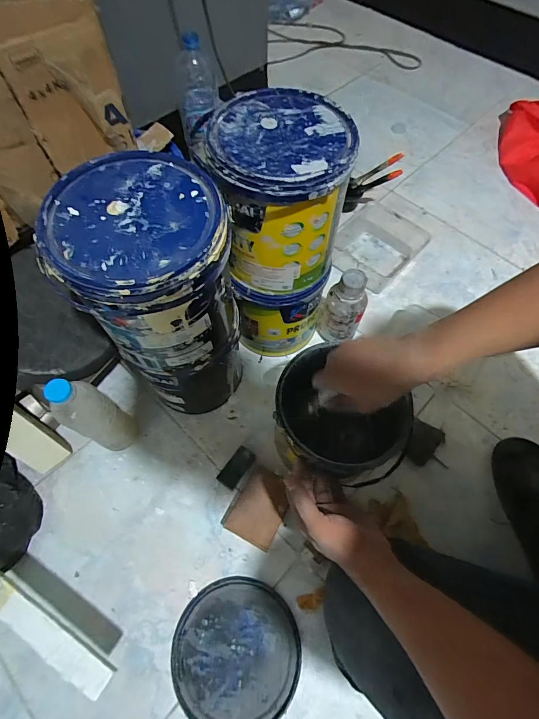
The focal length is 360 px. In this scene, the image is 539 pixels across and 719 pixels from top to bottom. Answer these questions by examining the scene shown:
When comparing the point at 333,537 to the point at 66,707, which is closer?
the point at 333,537

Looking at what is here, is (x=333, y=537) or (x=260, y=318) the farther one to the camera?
(x=260, y=318)

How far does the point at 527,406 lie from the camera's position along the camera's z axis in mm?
697

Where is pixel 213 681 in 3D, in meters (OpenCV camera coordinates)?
(-0.079, 0.452, 0.509)

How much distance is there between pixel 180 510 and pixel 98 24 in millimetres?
714

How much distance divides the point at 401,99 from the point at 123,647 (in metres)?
1.51

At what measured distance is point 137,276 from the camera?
1.075ft

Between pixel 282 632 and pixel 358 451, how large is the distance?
0.29m

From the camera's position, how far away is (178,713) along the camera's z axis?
1.626 ft

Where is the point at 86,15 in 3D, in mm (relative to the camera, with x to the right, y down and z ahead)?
(-234, -439, 463)

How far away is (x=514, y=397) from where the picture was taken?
70.5 centimetres

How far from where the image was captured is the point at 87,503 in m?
0.61

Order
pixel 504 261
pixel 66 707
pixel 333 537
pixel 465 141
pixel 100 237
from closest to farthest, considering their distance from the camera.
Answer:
pixel 100 237, pixel 333 537, pixel 66 707, pixel 504 261, pixel 465 141

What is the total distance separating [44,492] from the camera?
2.040ft

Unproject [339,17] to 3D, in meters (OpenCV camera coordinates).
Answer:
(0.273, -1.339, 1.419)

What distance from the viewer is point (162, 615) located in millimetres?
546

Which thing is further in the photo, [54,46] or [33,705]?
[33,705]

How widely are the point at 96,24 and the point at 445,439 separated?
825mm

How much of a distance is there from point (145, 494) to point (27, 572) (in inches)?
8.16

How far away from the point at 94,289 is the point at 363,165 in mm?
947

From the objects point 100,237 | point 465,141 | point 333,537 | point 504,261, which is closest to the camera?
point 100,237

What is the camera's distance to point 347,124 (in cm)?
43.8

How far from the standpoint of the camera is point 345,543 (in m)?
0.41
